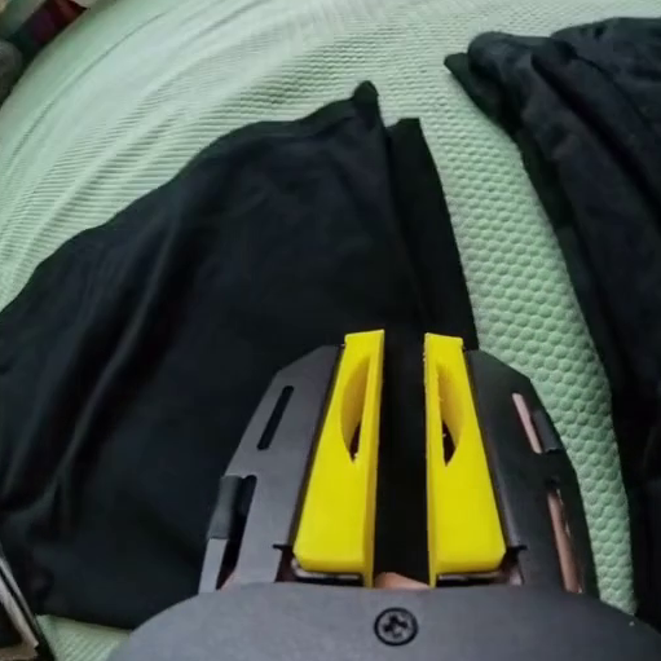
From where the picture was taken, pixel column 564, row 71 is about 0.15 m away.
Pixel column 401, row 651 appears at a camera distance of 0.04 m.
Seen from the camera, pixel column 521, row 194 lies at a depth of 0.19 m.
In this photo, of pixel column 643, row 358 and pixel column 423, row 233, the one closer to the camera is pixel column 643, row 358.
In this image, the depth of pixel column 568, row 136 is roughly 0.15 m.
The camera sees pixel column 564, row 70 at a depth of 0.15 m.
